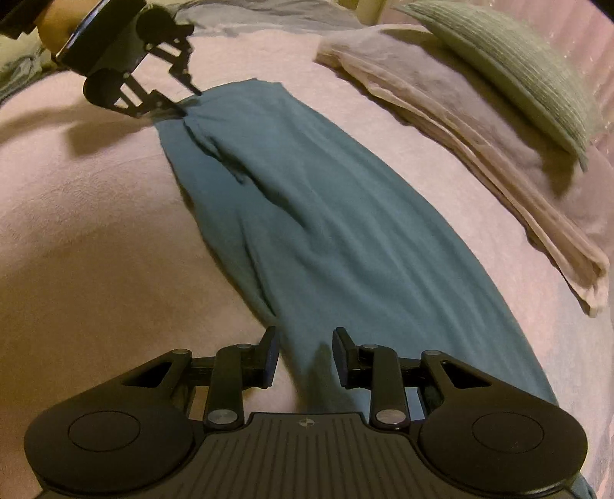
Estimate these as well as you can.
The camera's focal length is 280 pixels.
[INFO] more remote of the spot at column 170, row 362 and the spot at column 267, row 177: the spot at column 267, row 177
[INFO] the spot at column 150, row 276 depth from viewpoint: 164 millimetres
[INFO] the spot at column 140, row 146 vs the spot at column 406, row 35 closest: the spot at column 140, row 146
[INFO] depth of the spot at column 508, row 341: 202 millimetres
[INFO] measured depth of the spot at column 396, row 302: 196 millimetres
